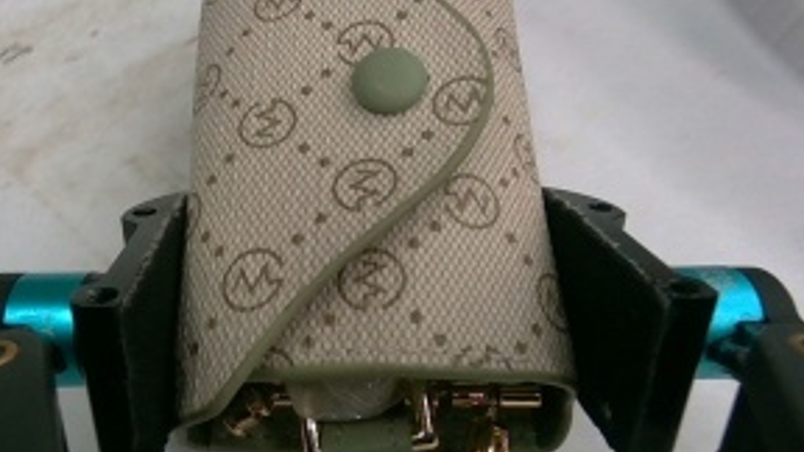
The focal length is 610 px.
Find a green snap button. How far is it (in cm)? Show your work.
Position in the image: (389, 79)
Opposite edges: (353, 80), (428, 80)
Size in pixels = 428 - 353 = 75 px
Actual size ≈ 1.1 cm
Depth = focal length · actual size / size in pixels = 610 · 1.1 / 75 = 8.9 cm
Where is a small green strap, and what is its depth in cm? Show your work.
Position in the image: (364, 445)
Opposite edges: (321, 445), (407, 440)
Size in pixels = √((407 - 321)² + (445 - 440)²) = 86 px
Actual size ≈ 1.2 cm
Depth = focal length · actual size / size in pixels = 610 · 1.2 / 86 = 8.5 cm
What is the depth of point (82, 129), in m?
0.14
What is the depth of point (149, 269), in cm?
8.0
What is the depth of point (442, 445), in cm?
9.0
